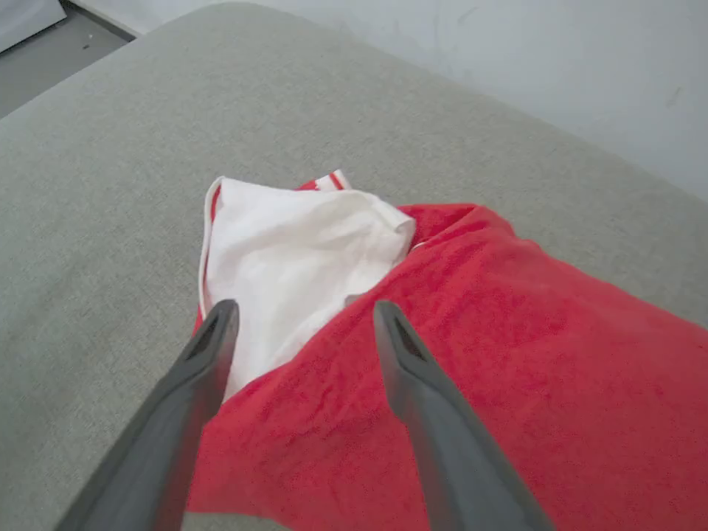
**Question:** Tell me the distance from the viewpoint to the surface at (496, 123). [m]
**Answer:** It's about 0.312 m away.

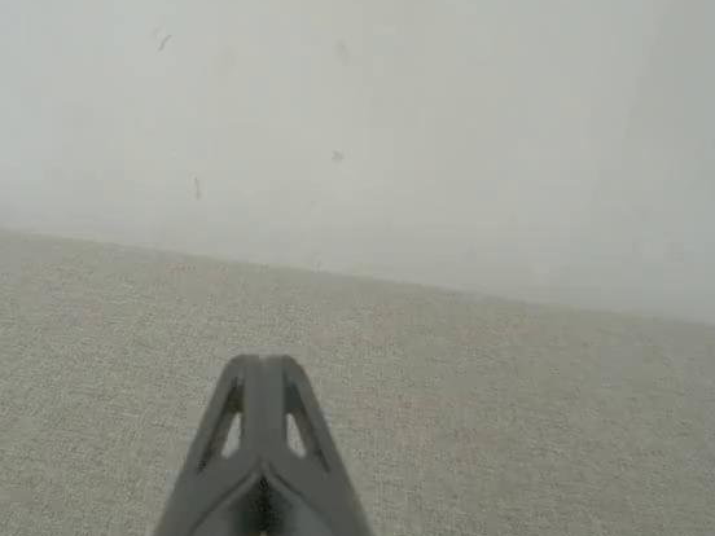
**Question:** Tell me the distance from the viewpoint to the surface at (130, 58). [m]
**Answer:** It's about 0.526 m away.

